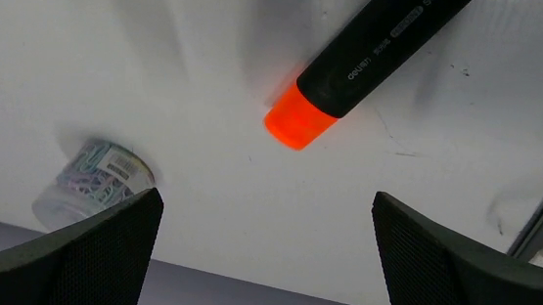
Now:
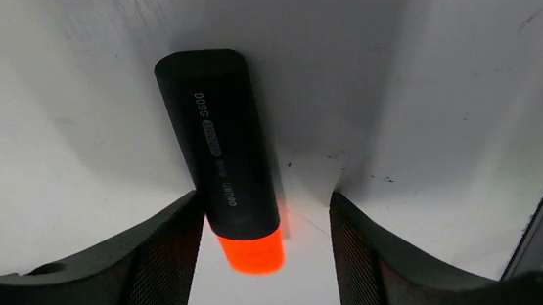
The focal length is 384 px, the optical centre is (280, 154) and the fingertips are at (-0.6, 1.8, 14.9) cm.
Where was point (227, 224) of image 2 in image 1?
[321, 88]
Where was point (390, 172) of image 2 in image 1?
[470, 65]
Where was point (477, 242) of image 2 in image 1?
[512, 183]
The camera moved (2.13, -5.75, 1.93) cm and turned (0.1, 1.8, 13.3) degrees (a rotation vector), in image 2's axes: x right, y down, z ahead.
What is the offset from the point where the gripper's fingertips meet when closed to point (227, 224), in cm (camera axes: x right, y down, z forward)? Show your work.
In image 1: (321, 88)
Lens distortion: small
Without the rotation = (321, 88) rotated by (-0.1, -1.8, -13.3) degrees = (293, 83)
Shift in y = 83 - 224 = -141 px
Pixels from centre = 83 - 154 = -71 px
Depth = (focal length · move down - pixels from centre · move ahead) / shift = (384 · (-5.75) - (-71) · 1.93) / (-141) = (-2208 - (-137.03)) / (-141) = -2070.97 / (-141) = 14.7 cm
Right of the camera = (x - centre x) · depth / focal length = (227 - 280) · 14.7 / 384 = -2.0 cm
Down from the camera = (y - centre y) · depth / focal length = (224 - 154) · 14.7 / 384 = 2.7 cm
From the fingertips = (right, down, depth) - fingertips = (-2.0, 2.7, 14.7) - (-0.6, 1.8, 14.9) = (-1.4, 0.9, -0.2) cm
Would closing now pinch that exact spot? yes
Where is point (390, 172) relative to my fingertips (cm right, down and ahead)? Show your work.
In image 1: (470, 65)
Lens distortion: small
Without the rotation = (470, 65) rotated by (-0.1, -1.8, -13.3) degrees = (430, 28)
Shift in y = 28 - 172 = -144 px
Pixels from centre = 28 - 154 = -126 px
Depth = (focal length · move down - pixels from centre · move ahead) / shift = (384 · (-5.75) - (-126) · 1.93) / (-144) = (-2208 - (-243.18)) / (-144) = -1964.82 / (-144) = 13.6 cm
Right of the camera = (x - centre x) · depth / focal length = (390 - 280) · 13.6 / 384 = 3.9 cm
Down from the camera = (y - centre y) · depth / focal length = (172 - 154) · 13.6 / 384 = 0.6 cm
From the fingertips = (right, down, depth) - fingertips = (3.9, 0.6, 13.6) - (-0.6, 1.8, 14.9) = (4.5, -1.2, -1.3) cm
Would closing now pinch that exact spot? maybe
